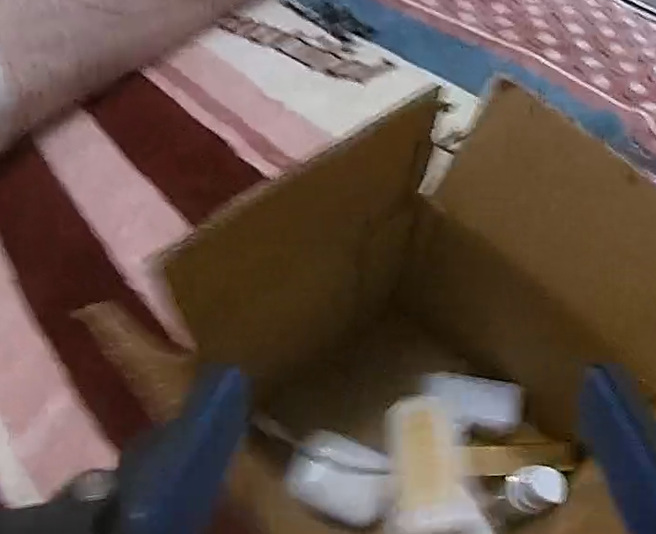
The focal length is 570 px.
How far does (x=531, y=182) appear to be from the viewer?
236 mm

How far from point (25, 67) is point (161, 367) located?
42.4 centimetres

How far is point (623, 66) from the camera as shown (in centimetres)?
53.0

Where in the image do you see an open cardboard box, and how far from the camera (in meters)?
[566,224], 0.230 meters

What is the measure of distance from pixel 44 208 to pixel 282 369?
277 millimetres

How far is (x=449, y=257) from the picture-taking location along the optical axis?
280 millimetres

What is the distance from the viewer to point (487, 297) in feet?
0.906

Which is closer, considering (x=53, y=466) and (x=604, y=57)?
(x=53, y=466)

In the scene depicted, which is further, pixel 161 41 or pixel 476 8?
pixel 476 8

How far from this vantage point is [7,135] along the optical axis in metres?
0.469

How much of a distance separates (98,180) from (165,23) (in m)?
0.210

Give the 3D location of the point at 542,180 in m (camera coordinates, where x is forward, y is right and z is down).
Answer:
(0.233, 0.094, -0.037)

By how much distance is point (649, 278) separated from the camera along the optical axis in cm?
21.0

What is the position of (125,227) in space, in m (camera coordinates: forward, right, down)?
(0.415, -0.157, -0.027)

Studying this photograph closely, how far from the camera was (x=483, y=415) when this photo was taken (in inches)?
11.25

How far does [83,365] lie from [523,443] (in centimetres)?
27.4

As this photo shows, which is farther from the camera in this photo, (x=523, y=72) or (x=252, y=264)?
(x=523, y=72)

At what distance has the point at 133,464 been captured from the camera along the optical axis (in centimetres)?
8.8

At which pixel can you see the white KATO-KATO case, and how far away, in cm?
(432,482), 25.8 cm
